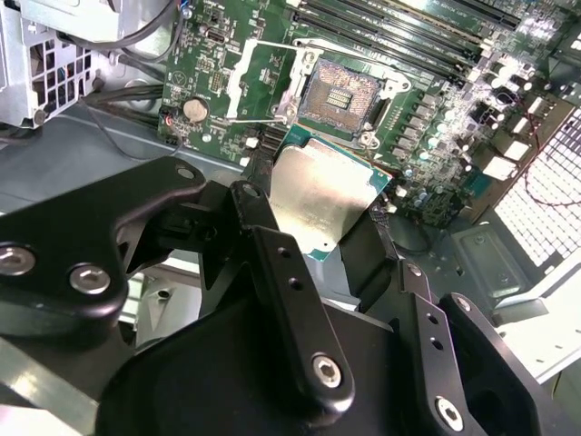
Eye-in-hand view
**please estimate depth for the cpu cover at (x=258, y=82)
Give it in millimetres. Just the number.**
298

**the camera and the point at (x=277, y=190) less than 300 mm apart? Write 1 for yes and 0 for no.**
1

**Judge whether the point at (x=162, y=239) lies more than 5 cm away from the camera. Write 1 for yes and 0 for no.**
1

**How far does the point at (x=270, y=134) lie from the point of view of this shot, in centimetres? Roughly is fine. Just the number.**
32

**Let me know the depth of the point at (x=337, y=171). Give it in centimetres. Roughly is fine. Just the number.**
14

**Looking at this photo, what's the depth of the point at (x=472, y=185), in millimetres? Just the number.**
344

